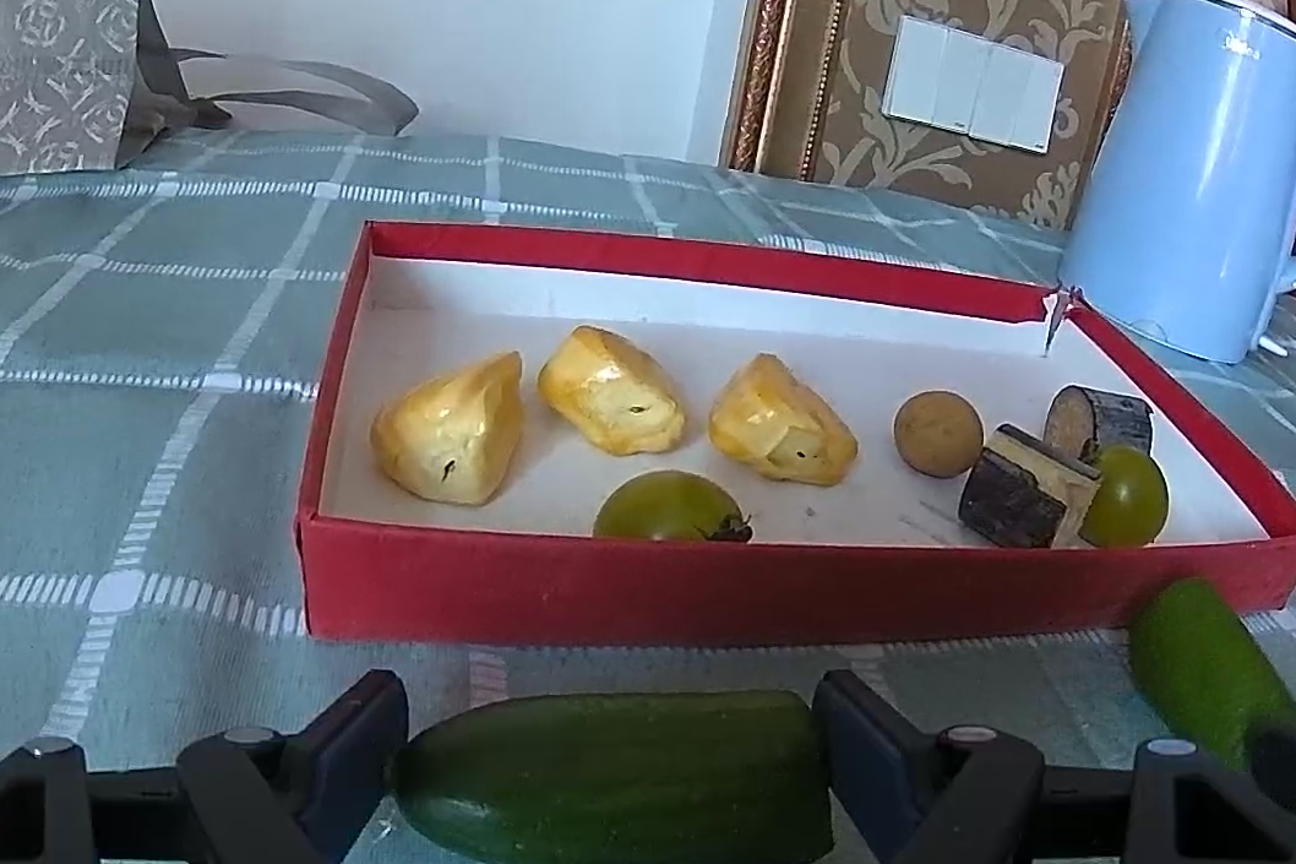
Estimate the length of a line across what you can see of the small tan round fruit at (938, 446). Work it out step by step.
True size ~ 2.9 cm
Edge pixels: (938, 391), (938, 477)
Apparent size = 477 - 391 = 86 px
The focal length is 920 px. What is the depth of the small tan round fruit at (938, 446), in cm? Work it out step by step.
Distance = focal length * true size / apparent size = 920 * 2.9 / 86 = 31.0 cm
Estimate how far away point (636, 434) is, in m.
0.269
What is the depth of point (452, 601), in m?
0.192
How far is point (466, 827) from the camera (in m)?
0.126
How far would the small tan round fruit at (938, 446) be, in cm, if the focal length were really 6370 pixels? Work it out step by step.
Distance = focal length * true size / apparent size = 6370 * 2.9 / 86 = 214.8 cm
